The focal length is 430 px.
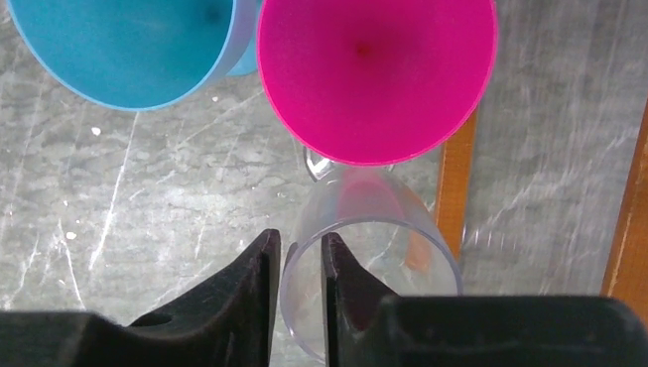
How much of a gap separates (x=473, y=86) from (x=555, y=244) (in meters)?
0.246

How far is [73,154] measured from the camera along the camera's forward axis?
0.333 metres

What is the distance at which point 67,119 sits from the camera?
0.325 metres

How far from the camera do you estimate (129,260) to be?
0.358 meters

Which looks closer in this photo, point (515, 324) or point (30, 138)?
point (515, 324)

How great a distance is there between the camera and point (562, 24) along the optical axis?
29.5 centimetres

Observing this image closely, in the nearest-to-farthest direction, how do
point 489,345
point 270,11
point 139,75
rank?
point 489,345, point 270,11, point 139,75

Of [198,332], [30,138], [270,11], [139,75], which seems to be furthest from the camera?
[30,138]

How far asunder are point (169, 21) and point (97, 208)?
0.630 ft

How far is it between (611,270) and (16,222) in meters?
0.414

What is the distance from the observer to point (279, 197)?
338 mm

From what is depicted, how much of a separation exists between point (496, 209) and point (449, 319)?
32.6 cm

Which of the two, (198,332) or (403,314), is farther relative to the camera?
(198,332)

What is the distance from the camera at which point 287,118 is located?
0.513 feet

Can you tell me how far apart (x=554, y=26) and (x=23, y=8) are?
305 mm

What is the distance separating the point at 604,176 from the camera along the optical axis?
0.325 metres

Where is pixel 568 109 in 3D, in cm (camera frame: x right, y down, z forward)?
(17.6, -5.3, 31.1)

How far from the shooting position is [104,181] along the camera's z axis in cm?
33.8

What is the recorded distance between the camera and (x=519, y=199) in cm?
33.3

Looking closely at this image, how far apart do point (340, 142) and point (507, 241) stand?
0.770ft

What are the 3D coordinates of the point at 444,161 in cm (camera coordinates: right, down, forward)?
(8.5, -1.6, 30.6)

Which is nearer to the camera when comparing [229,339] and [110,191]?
[229,339]

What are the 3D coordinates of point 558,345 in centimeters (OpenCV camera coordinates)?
(1.8, 1.2, 3.3)
